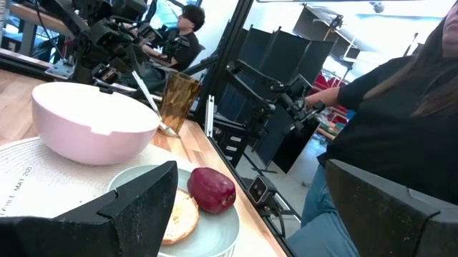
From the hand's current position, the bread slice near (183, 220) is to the left.
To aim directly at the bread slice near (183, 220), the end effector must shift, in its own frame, down.
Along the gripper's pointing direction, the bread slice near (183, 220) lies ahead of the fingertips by 5.8 inches.
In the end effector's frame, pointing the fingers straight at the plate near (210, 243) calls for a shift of 1.5 inches to the left and 7.8 inches down.
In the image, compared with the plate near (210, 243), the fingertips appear higher.
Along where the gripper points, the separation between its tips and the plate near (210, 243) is 5.9 inches.
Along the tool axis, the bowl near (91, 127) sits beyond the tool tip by 7.3 inches.
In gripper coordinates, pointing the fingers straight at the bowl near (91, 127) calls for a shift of 7.6 inches to the left and 1.7 inches down.
